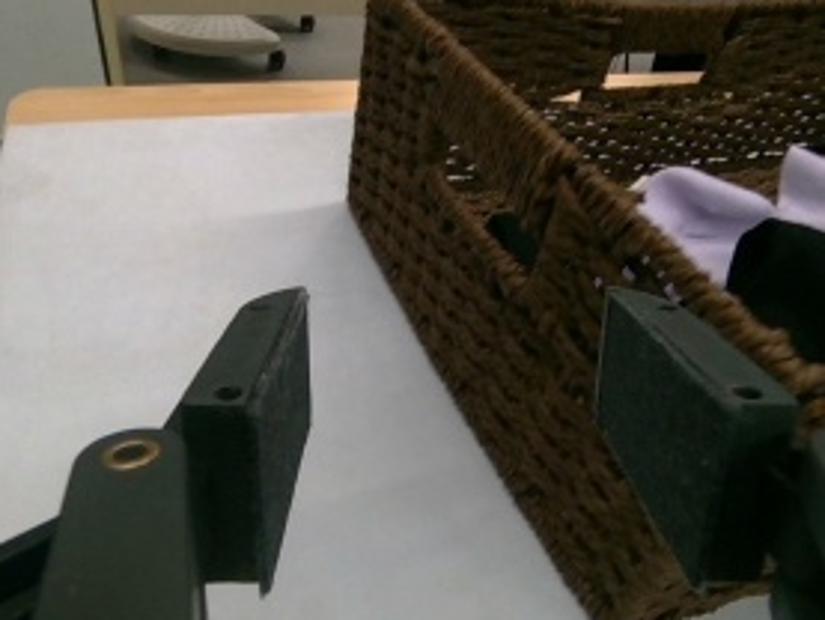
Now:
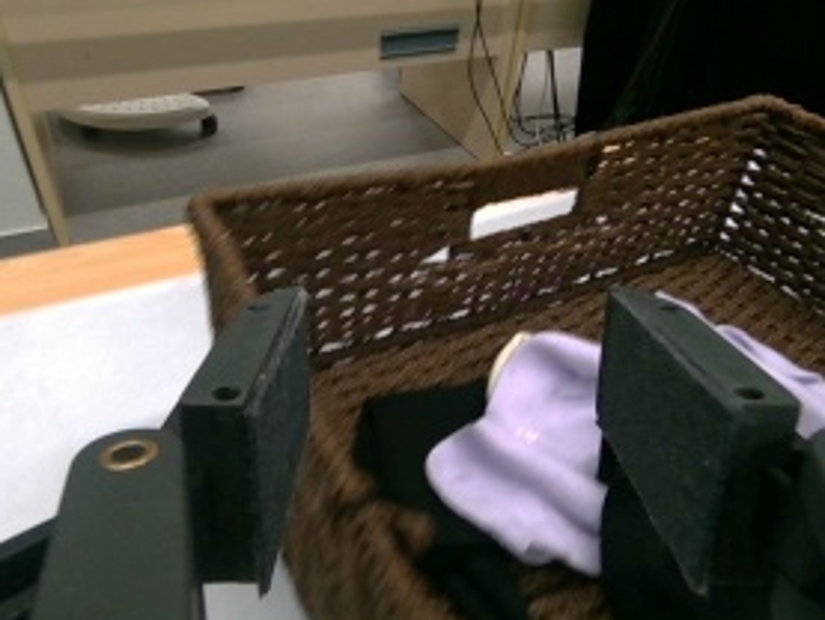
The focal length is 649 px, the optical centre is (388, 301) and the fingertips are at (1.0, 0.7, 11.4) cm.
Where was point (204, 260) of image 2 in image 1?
[377, 29]
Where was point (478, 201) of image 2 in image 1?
[619, 44]
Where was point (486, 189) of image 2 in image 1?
[630, 32]
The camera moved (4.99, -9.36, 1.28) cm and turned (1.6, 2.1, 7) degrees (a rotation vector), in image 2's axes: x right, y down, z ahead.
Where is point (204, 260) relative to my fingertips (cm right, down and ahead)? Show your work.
In image 1: (377, 29)
Lens distortion: small
Without the rotation = (377, 29) rotated by (-1.6, -2.1, -7) degrees = (322, 54)
Shift in y = 54 - 260 = -206 px
Pixels from centre = 54 - 301 = -247 px
Depth = (focal length × move down - pixels from centre × move ahead) / shift = (649 × (-9.36) - (-247) × 1.28) / (-206) = (-6074.64 - (-316.16)) / (-206) = -5758.48 / (-206) = 28.0 cm
Right of the camera = (x - centre x) × depth / focal length = (204 - 388) × 28.0 / 649 = -7.9 cm
Down from the camera = (y - centre y) × depth / focal length = (260 - 301) × 28.0 / 649 = -1.8 cm
Offset = (right, down, depth) - fingertips = (-7.9, -1.8, 28.0) - (1.0, 0.7, 11.4) = (-8.9, -2.5, 16.6) cm
Between the fingers? no
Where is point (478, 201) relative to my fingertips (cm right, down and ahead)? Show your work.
In image 1: (619, 44)
Lens distortion: small
Without the rotation = (619, 44) rotated by (-1.6, -2.1, -7) degrees = (559, 43)
Shift in y = 43 - 201 = -158 px
Pixels from centre = 43 - 301 = -258 px
Depth = (focal length × move down - pixels from centre × move ahead) / shift = (649 × (-9.36) - (-258) × 1.28) / (-158) = (-6074.64 - (-330.24)) / (-158) = -5744.4 / (-158) = 36.4 cm
Right of the camera = (x - centre x) × depth / focal length = (478 - 388) × 36.4 / 649 = 5.0 cm
Down from the camera = (y - centre y) × depth / focal length = (201 - 301) × 36.4 / 649 = -5.6 cm
Offset = (right, down, depth) - fingertips = (5.0, -5.6, 36.4) - (1.0, 0.7, 11.4) = (4.0, -6.3, 25.0) cm
Between the fingers? no
